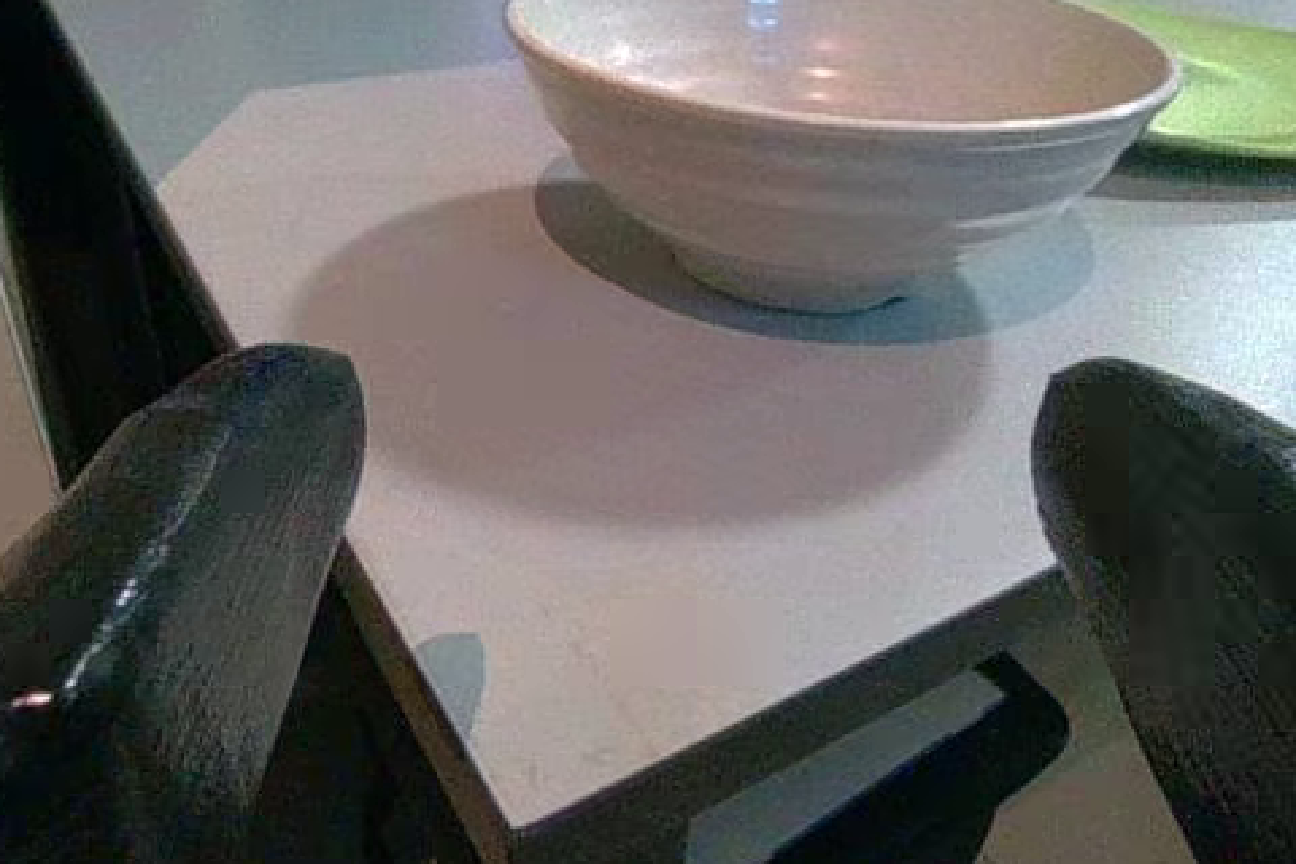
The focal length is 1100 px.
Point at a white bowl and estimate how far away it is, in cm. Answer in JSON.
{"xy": [846, 133], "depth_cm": 20.6}
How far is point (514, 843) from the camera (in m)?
0.148
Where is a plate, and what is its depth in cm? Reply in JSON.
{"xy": [1267, 93], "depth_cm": 46.5}
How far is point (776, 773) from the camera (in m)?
0.181
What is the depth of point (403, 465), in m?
0.224
